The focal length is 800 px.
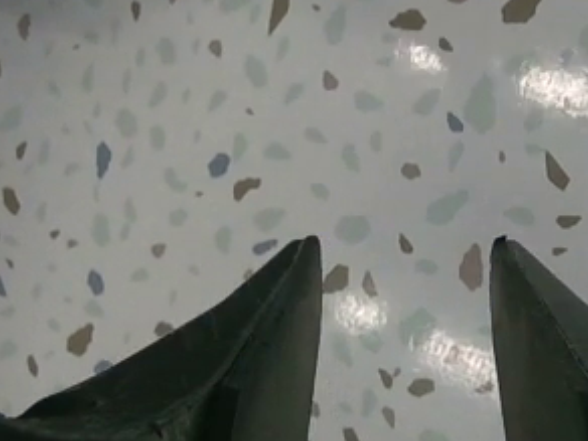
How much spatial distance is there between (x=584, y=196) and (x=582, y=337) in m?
0.26

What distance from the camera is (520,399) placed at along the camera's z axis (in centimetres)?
11.1

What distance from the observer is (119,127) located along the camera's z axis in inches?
19.18

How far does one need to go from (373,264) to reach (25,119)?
0.27 metres

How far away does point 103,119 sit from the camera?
494 millimetres

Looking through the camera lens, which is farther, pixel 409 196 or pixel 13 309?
pixel 13 309

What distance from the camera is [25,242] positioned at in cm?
53.3

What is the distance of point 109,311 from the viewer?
1.608 feet

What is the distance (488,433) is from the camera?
1.170 ft

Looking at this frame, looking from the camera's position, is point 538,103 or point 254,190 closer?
point 538,103

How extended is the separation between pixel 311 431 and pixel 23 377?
215 mm

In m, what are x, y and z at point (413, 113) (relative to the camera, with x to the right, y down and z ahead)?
(0.058, -0.051, 0.377)

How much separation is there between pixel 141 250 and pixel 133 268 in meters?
0.01

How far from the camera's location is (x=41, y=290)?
524mm

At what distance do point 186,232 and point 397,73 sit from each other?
6.07 inches

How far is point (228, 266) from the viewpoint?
0.44 m

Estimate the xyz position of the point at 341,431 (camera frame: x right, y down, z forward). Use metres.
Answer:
(0.024, 0.104, 0.401)

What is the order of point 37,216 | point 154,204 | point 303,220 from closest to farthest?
point 303,220 < point 154,204 < point 37,216

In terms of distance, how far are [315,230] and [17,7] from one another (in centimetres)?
27.5

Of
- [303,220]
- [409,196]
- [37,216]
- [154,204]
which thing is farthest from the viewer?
[37,216]

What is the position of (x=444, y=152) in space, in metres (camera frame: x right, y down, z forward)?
(0.071, -0.032, 0.368)

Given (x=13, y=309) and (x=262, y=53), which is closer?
(x=262, y=53)

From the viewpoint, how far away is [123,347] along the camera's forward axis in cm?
48.4
